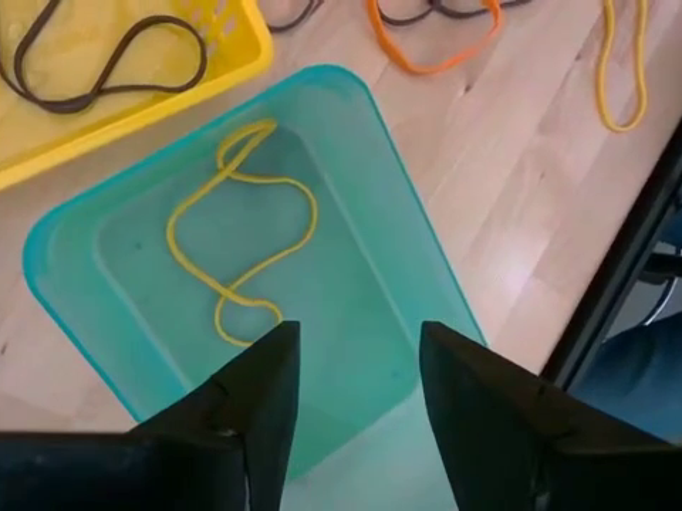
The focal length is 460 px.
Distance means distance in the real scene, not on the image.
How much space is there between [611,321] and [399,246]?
6.42 inches

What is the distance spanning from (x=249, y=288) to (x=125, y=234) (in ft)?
0.20

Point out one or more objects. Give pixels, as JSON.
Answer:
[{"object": "dark band", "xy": [101, 71]}]

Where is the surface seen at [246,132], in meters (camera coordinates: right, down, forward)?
(-0.044, -0.056, 0.208)

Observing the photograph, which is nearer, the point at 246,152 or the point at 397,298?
the point at 246,152

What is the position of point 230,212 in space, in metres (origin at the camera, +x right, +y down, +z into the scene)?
(-0.052, -0.020, 0.214)

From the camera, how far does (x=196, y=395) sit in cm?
6.6

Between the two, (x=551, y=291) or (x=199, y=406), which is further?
(x=551, y=291)

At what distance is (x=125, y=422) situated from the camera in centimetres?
21.1

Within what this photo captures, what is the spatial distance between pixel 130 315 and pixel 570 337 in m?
0.26

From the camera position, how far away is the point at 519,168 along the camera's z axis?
0.27 meters

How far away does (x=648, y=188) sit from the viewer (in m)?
0.31

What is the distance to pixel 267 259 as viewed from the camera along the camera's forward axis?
0.734 feet

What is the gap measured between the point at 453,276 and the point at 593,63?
0.15 m

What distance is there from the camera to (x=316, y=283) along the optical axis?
235 mm

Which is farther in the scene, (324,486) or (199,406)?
(324,486)

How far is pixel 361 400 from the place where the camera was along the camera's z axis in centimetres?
25.5

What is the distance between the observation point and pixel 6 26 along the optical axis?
0.17 meters
